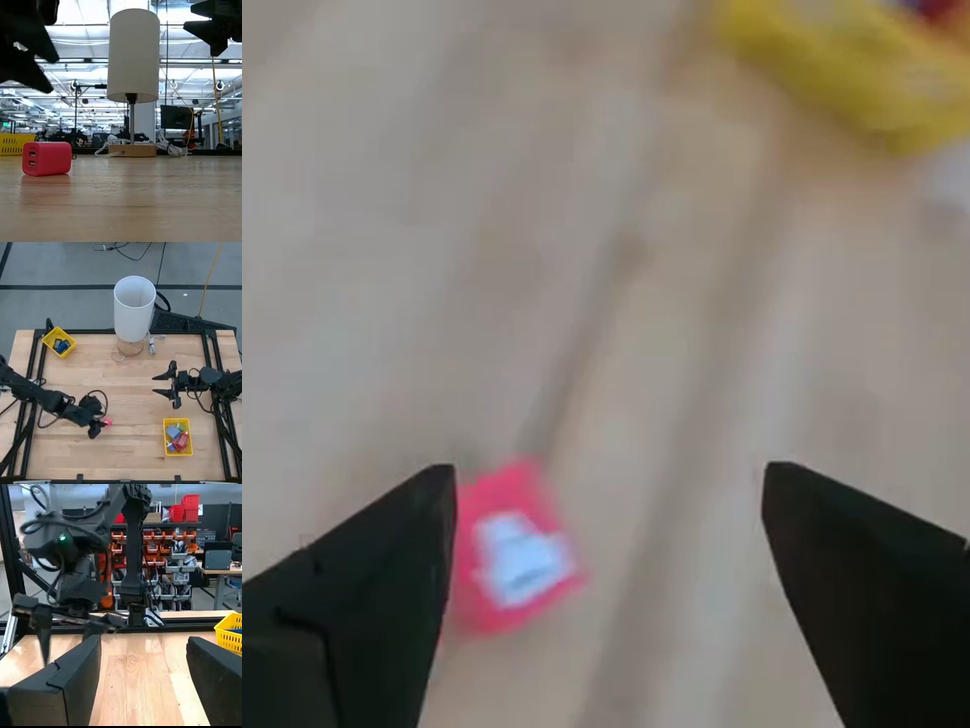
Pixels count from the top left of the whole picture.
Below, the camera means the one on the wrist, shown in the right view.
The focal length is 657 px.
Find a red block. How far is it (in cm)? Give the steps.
Pixel: (510, 566)
Endpoints: (464, 484), (527, 621)
Size in pixels = √((527 − 464)² + (621 − 484)²) = 151 px
True size ≈ 4.1 cm
Depth = focal length × true size ÷ size in pixels = 657 × 4.1 ÷ 151 = 17.8 cm
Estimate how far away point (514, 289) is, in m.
0.238
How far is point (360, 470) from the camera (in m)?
0.198
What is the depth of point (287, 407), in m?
0.197
